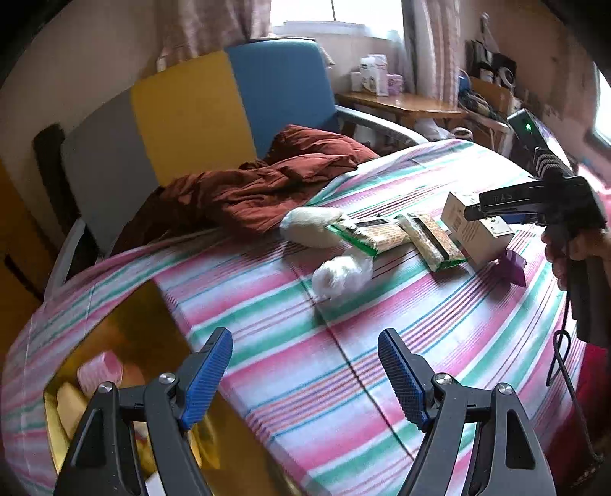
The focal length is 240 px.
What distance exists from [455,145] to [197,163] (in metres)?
0.82

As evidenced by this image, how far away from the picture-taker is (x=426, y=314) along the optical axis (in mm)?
214

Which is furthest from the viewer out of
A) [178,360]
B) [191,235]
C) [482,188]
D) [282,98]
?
[282,98]

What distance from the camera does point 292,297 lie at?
9.65 inches

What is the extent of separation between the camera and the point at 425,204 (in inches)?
13.07

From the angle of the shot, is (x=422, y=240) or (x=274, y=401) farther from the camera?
(x=422, y=240)

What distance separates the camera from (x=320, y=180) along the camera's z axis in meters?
0.36

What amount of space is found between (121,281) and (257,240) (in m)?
0.24

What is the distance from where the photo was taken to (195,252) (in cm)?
31.0

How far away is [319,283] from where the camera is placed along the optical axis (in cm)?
21.9

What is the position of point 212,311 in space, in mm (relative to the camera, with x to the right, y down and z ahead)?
(-102, 50, 242)

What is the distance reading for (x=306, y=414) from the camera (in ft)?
0.54

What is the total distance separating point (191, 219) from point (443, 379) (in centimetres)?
34.0

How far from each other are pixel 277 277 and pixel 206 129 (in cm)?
69.3

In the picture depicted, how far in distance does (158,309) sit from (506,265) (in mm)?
425

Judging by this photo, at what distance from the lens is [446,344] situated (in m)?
0.19

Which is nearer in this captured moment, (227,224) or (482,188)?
(227,224)

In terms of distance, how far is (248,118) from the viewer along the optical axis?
0.69 m

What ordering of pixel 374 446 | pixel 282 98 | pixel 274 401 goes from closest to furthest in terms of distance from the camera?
pixel 374 446 < pixel 274 401 < pixel 282 98

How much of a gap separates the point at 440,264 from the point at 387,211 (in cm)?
12.7

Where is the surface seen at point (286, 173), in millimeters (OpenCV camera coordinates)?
(-27, -148, 351)

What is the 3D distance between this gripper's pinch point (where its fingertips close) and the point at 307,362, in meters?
0.08

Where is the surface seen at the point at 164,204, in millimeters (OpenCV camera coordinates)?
(-222, -99, 315)

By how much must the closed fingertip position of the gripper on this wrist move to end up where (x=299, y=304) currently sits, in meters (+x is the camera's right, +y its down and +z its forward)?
(-0.005, 0.003, 0.108)

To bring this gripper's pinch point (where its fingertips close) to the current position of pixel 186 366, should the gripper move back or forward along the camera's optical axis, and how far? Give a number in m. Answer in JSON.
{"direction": "back", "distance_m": 0.050}

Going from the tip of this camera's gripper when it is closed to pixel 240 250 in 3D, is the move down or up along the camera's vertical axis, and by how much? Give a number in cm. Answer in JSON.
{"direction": "up", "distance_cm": 5.6}

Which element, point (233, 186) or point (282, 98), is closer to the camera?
point (233, 186)
